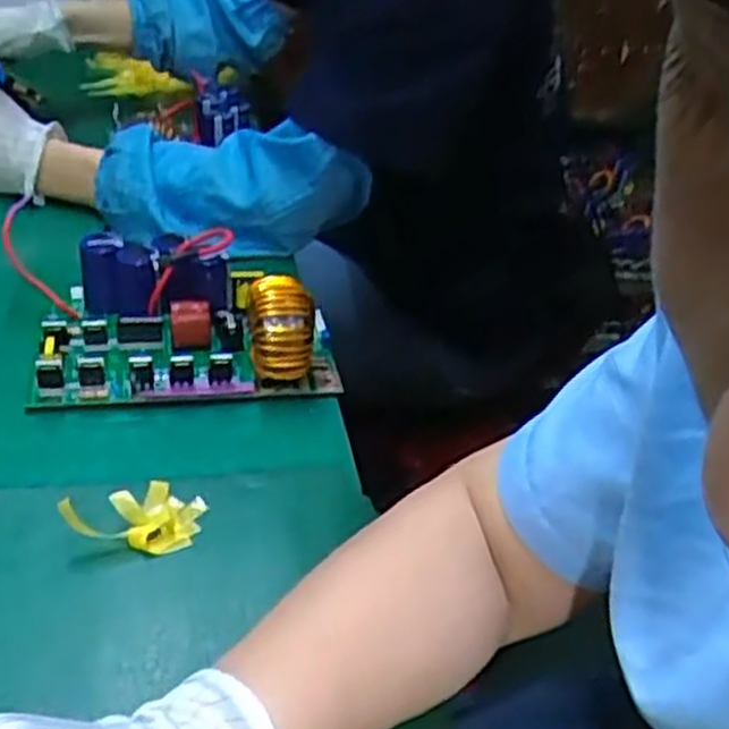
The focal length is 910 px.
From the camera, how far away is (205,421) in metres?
0.568

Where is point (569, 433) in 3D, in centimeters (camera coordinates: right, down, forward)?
(8.9, 3.0, 39.1)

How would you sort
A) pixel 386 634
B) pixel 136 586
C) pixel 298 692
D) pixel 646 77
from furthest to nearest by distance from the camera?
pixel 646 77, pixel 136 586, pixel 386 634, pixel 298 692

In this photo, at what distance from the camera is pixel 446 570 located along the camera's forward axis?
399 millimetres

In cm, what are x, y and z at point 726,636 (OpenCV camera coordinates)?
(12.3, 9.2, 30.6)

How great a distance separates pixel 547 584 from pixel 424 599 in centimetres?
7.3

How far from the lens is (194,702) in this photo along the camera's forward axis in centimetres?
30.6

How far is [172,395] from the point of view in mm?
570

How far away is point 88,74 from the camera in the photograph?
40.39 inches

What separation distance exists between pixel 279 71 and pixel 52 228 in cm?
43.3

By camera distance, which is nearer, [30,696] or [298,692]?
[298,692]

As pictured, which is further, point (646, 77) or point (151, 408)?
point (646, 77)

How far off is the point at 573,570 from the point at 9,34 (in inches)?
29.92

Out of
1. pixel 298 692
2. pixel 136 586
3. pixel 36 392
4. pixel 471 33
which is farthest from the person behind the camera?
pixel 471 33

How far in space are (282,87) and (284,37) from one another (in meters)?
0.079

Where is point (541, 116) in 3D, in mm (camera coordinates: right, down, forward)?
(168, -235, 855)

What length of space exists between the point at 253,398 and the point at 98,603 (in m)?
0.181

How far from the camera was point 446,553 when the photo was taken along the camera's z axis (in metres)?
0.403

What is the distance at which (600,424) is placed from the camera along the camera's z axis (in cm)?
38.0

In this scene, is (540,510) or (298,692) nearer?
(298,692)

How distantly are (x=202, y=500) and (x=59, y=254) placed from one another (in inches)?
14.96

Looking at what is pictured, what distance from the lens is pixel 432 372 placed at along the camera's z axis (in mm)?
997

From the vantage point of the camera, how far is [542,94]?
83.6 cm
